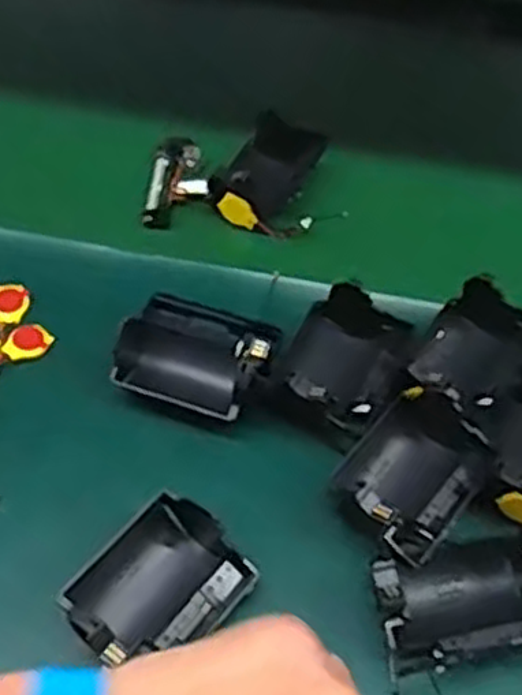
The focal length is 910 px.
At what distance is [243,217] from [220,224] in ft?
0.07

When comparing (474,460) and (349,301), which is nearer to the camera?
(474,460)

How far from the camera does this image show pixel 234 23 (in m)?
0.77

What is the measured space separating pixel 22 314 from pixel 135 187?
0.12 meters

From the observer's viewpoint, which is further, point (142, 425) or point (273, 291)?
point (273, 291)

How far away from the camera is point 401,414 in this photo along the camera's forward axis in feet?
1.38

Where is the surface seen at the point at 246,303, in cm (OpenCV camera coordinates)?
(-0.7, -2.3, 47.9)

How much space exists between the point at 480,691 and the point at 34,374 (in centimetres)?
25.4

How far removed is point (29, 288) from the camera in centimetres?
48.1

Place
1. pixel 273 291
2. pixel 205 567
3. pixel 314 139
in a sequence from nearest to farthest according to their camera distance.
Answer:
1. pixel 205 567
2. pixel 273 291
3. pixel 314 139

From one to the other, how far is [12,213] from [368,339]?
0.763 ft

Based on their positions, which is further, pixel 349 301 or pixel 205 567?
pixel 349 301

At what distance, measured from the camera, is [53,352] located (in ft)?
1.52

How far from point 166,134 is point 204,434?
8.86 inches

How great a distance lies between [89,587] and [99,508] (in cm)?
5.1

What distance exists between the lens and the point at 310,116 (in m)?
0.82

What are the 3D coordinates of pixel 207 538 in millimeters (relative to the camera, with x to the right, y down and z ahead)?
(-23, 83, 392)

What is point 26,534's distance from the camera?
40.4 cm

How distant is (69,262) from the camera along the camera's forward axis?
1.601 ft

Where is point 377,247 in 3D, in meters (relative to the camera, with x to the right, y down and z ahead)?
(0.066, -0.056, 0.507)

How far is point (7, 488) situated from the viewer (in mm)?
418

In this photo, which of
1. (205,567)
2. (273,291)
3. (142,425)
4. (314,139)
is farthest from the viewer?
(314,139)

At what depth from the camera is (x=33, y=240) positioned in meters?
0.49
